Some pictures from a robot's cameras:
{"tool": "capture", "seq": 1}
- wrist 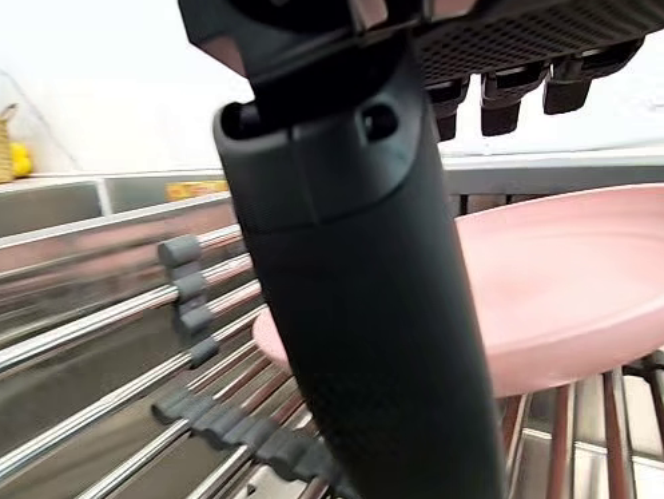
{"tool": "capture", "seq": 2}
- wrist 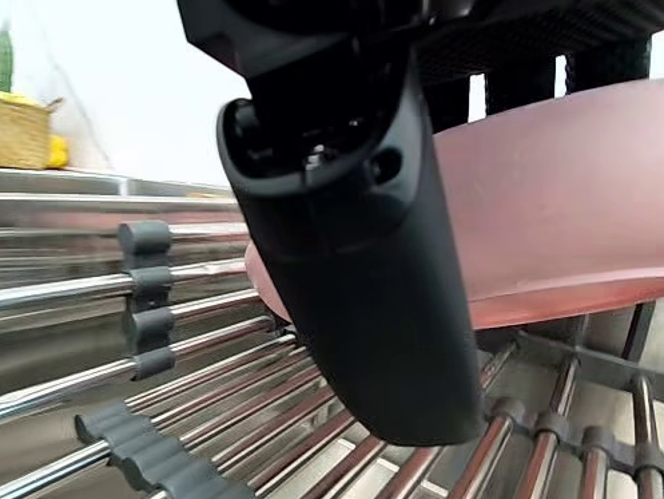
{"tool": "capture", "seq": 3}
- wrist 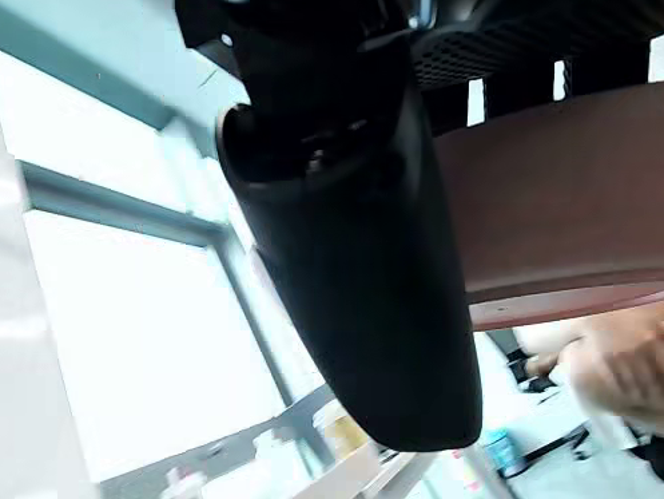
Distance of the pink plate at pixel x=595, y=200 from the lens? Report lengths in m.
0.064
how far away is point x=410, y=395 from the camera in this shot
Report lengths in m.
0.071
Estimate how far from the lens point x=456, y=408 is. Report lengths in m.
0.075
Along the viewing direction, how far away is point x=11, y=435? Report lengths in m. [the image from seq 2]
0.102
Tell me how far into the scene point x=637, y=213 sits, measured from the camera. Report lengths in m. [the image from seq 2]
0.078
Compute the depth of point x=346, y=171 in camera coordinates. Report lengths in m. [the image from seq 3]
0.050
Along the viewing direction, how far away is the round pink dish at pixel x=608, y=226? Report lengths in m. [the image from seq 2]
0.078
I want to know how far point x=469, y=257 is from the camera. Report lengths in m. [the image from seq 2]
0.074
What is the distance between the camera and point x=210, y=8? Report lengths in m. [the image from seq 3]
0.048
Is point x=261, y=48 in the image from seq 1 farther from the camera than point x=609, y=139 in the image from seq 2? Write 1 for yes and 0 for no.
0
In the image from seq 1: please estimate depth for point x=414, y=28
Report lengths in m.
0.054
